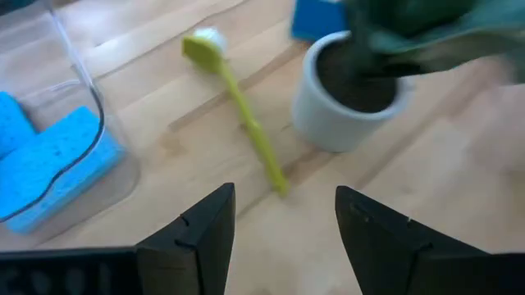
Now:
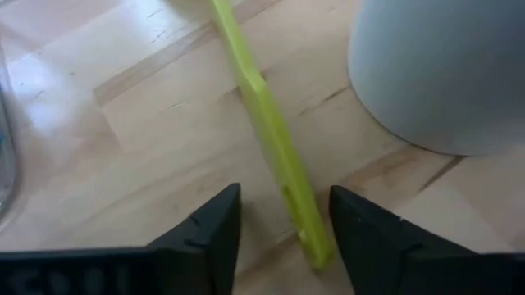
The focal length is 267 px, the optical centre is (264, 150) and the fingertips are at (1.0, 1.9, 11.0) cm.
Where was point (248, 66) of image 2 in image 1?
[248, 115]
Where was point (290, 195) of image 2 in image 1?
[271, 170]
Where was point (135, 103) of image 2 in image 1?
[192, 131]
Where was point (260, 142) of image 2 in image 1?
[255, 149]
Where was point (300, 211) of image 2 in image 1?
[276, 176]
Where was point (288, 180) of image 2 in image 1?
[269, 163]
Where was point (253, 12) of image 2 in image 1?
[249, 85]
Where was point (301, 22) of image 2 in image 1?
[271, 93]
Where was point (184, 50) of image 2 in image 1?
[213, 106]
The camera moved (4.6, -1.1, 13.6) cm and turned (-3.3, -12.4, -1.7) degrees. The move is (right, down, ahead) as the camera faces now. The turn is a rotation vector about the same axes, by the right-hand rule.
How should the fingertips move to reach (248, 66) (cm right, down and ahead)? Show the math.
In image 1: (248, 115)
Lens distortion: small
Without the rotation = (248, 115) rotated by (3.3, 12.4, 1.7) degrees = (308, 99)
Disparity in x = 308 − 248 = 60 px
Pixels from centre = 308 − 264 = 44 px
Depth = (focal length × move right − pixels from centre × move ahead) ÷ disparity = (267 × 4.6 − 44 × 13.6) ÷ 60 = (1228.2 − 598.4) ÷ 60 = 629.8 ÷ 60 = 10.5 cm
Right of the camera = (x − centre x) × depth ÷ focal length = (248 − 264) × 10.5 ÷ 267 = -0.6 cm
Down from the camera = (y − centre y) × depth ÷ focal length = (66 − 150) × 10.5 ÷ 267 = -3.3 cm
From the fingertips = (right, down, depth) − fingertips = (-0.6, -3.3, 10.5) − (1.0, 1.9, 11.0) = (-1.6, -5.2, -0.5) cm
Between the fingers? no
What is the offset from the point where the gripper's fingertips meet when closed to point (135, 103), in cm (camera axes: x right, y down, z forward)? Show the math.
In image 1: (192, 131)
Lens distortion: small
Without the rotation = (192, 131) rotated by (3.3, 12.4, 1.7) degrees = (252, 115)
Disparity in x = 252 − 135 = 117 px
Pixels from centre = 252 − 264 = -12 px
Depth = (focal length × move right − pixels from centre × move ahead) ÷ disparity = (267 × 4.6 − (-12) × 13.6) ÷ 117 = (1228.2 − (-163.2)) ÷ 117 = 1391.4 ÷ 117 = 11.9 cm
Right of the camera = (x − centre x) × depth ÷ focal length = (135 − 264) × 11.9 ÷ 267 = -5.7 cm
Down from the camera = (y − centre y) × depth ÷ focal length = (103 − 150) × 11.9 ÷ 267 = -2.1 cm
From the fingertips = (right, down, depth) − fingertips = (-5.7, -2.1, 11.9) − (1.0, 1.9, 11.0) = (-6.7, -4.0, 0.9) cm
Between the fingers? no
